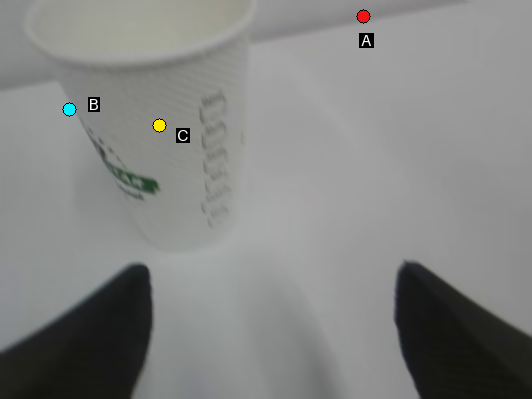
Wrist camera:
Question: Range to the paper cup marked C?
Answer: ~148 mm

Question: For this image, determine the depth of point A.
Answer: ~442 mm

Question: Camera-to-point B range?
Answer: ~313 mm

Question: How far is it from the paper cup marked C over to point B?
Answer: ~202 mm

